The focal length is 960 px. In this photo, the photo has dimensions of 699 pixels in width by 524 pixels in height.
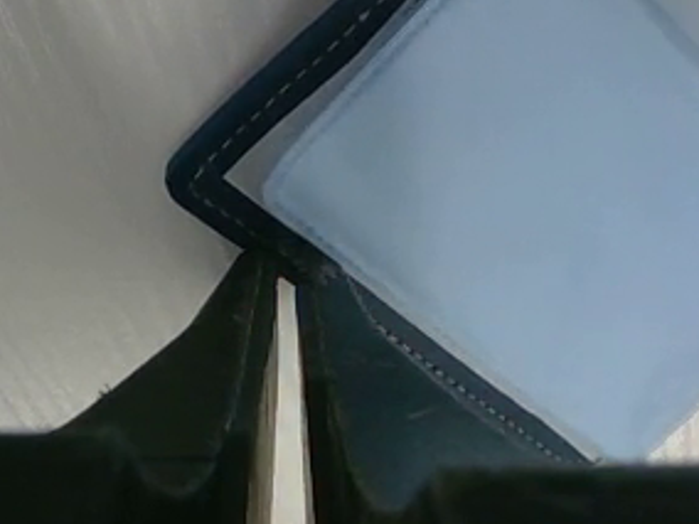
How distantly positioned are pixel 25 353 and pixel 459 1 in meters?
0.085

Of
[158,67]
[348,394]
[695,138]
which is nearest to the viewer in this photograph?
[348,394]

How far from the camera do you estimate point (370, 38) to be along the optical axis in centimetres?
13.4

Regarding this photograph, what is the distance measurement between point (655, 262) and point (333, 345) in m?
0.086

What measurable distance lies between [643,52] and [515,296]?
46mm

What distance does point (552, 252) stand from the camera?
0.535 ft

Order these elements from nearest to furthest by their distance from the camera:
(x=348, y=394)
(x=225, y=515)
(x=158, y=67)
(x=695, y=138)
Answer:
(x=225, y=515) < (x=348, y=394) < (x=158, y=67) < (x=695, y=138)

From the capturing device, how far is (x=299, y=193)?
0.476ft

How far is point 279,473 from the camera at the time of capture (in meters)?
0.178

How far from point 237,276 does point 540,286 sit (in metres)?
0.061

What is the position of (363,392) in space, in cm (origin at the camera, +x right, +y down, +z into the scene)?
(0.1, 1.2, 9.1)

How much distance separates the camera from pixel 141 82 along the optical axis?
129 mm

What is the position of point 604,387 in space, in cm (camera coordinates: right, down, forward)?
(4.7, 2.3, 18.5)

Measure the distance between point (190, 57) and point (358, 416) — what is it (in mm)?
64

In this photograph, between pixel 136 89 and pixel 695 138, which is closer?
pixel 136 89

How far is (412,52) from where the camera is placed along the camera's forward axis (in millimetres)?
136

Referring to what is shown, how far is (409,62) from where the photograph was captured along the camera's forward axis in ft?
0.450

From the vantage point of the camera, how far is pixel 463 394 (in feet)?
0.579

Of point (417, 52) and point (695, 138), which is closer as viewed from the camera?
point (417, 52)

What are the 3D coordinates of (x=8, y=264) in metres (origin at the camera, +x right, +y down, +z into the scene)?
(-0.050, 0.000, 0.140)

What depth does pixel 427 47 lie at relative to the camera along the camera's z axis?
0.137 meters

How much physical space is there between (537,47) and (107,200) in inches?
2.63

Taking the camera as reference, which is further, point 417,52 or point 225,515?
point 417,52
